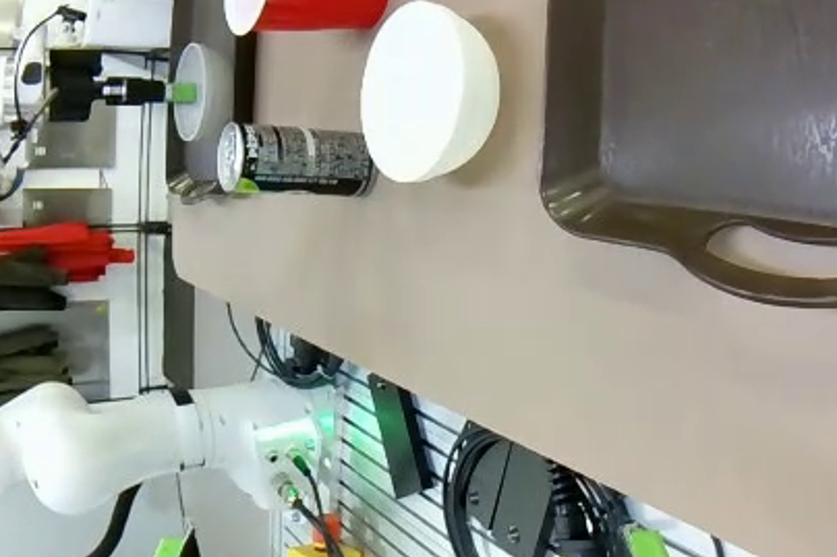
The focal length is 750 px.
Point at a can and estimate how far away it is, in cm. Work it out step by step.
Position in the image: (260, 158)
Edge pixels: (295, 192), (297, 127)
Span in pixels = sqrt((297 - 295)^2 + (192 - 127)^2) = 65 px
Real span ≈ 4.8 cm
Depth = focal length * real span / span in pixels = 750 * 4.8 / 65 = 55.4 cm
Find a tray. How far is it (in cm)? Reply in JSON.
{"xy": [798, 13], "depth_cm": 26.7}
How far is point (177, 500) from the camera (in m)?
4.282
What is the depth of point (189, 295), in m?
4.047
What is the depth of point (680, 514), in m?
0.352
